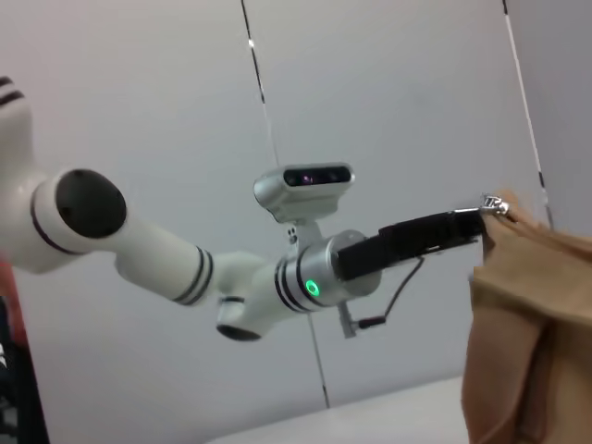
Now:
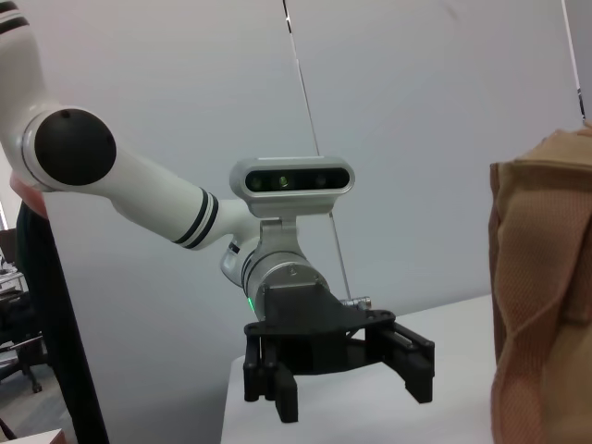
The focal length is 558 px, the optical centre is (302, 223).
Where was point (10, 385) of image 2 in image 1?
out of view
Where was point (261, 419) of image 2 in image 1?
out of view
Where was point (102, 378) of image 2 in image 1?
out of view
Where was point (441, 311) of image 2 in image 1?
[414, 394]
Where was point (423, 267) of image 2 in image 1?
[396, 349]
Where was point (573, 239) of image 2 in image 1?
[524, 357]
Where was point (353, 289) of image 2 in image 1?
[327, 370]
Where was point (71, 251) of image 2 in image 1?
[41, 329]
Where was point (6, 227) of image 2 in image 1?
out of view
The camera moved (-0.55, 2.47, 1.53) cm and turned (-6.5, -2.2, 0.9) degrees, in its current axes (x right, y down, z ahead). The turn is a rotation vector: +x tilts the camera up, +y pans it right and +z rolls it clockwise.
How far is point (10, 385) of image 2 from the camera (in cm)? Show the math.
In image 1: out of view, so can't triangulate
Depth ≈ 357.1 cm
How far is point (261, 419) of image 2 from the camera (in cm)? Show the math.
In image 1: out of view, so can't triangulate
Depth ≈ 59.4 cm
